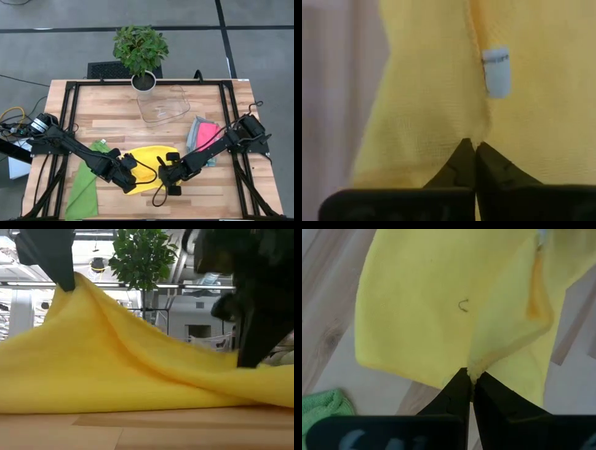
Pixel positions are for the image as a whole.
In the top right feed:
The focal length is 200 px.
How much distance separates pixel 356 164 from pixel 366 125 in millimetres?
27

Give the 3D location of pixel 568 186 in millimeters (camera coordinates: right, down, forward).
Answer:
(22, 14, 36)

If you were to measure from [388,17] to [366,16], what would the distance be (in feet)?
0.05

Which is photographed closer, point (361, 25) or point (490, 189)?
point (490, 189)

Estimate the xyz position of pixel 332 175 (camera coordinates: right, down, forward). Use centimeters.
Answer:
(-7.9, 4.4, 13.4)

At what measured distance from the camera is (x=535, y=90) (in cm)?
12.6

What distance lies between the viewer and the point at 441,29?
131 mm

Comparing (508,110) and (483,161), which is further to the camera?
(508,110)

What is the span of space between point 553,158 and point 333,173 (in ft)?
0.47

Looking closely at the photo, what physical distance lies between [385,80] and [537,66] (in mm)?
99

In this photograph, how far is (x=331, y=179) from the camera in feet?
0.44

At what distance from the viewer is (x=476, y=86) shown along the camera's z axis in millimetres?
128

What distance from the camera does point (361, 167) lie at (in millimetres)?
132

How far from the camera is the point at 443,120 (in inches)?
4.96

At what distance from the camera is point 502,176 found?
0.06 meters

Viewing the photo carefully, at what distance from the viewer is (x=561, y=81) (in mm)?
125
